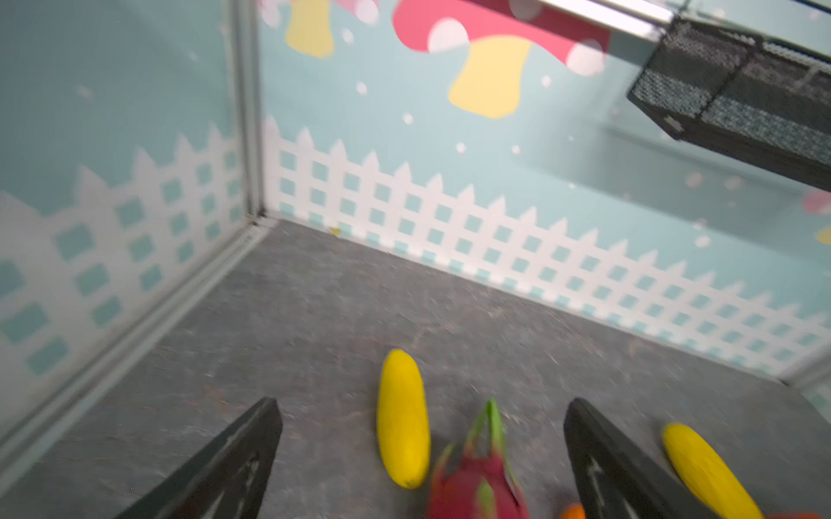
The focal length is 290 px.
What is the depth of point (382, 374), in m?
0.332
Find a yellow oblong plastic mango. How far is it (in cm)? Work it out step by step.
Location: (402, 404)
Opposite edges: (377, 419), (427, 419)
Size in pixels = 427 - 377 = 50 px
True size ≈ 5.2 cm
Distance from the camera = focal length × true size / size in pixels = 290 × 5.2 / 50 = 30.2 cm
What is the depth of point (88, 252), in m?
0.310
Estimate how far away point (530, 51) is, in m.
0.402
